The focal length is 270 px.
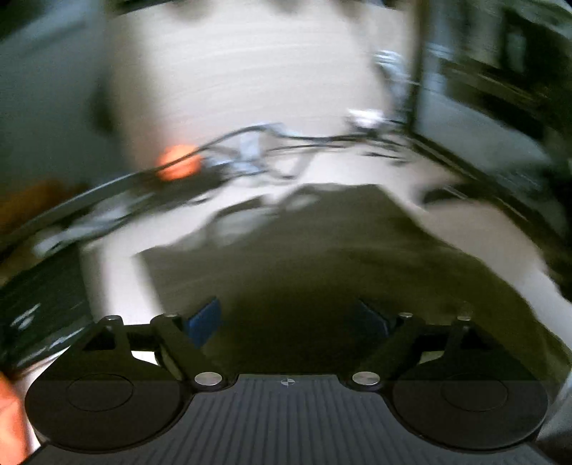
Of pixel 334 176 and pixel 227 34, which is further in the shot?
pixel 334 176

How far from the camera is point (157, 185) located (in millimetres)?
360

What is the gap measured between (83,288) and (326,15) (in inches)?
20.41

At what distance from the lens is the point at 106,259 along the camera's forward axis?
29.9cm

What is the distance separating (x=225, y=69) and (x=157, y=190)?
0.672 feet

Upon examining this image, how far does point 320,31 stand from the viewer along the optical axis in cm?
34.3

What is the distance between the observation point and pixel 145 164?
1.224ft

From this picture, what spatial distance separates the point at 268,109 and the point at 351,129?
16.3cm

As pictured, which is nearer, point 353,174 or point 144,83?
point 144,83

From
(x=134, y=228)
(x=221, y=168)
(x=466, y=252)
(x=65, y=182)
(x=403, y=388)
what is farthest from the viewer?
(x=221, y=168)

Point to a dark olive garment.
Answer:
[304, 257]

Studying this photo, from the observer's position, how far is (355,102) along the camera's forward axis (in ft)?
1.497

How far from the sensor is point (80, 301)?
8.68 inches

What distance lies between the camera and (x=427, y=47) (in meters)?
0.335

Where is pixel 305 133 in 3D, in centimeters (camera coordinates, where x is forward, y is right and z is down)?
(45.9, 3.2, -18.5)

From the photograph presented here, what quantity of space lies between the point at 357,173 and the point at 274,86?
196 millimetres

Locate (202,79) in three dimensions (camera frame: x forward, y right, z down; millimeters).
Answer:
(330, -124, -229)

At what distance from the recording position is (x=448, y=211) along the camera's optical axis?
0.344 metres
